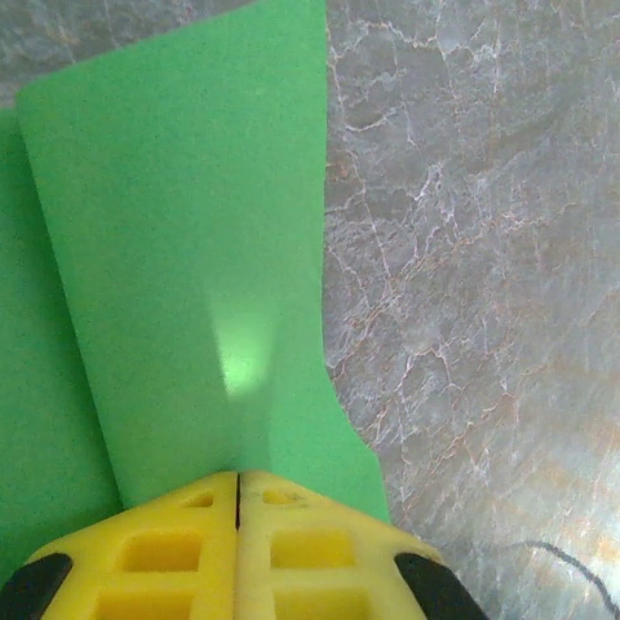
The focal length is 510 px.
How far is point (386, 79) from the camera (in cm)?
11.1
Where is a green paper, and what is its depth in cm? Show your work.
Position in the image: (178, 145)
Opposite edges: (168, 35), (222, 467)
Apparent size = √((222 - 168)² + (467 - 35)²) = 435 px
Physical size ≈ 7.0 cm
Distance = focal length × physical size / apparent size = 510 × 7.0 / 435 = 8.2 cm
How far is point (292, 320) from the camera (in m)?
0.10
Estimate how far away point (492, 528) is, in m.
0.18
